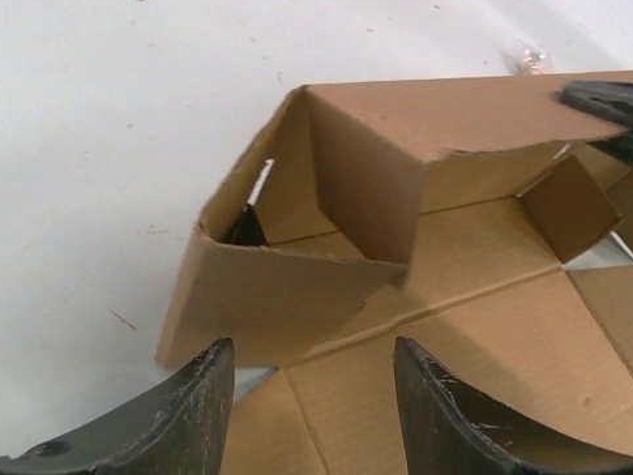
Find the real distance, not the image one, between the spot at pixel x=155, y=396 and the spot at pixel x=167, y=452.
Answer:
About 2.5 centimeters.
How far apart are the spot at pixel x=582, y=437 and the spot at pixel x=59, y=75 in real space, point to point?
Answer:
About 27.8 centimeters.
Depth estimate for the spot at pixel x=533, y=260, please.
Answer:
About 26.2 centimeters.
Taking depth into account, what's the distance between the spot at pixel x=533, y=260 and the spot at pixel x=432, y=319?
Answer:
About 7.8 centimeters.
Quick one: depth of the spot at pixel x=155, y=396?
Answer:
About 9.2 centimeters.
The spot at pixel x=167, y=452 and the spot at pixel x=432, y=319: how much farther off is the second one?
Answer:
About 15.2 centimeters.
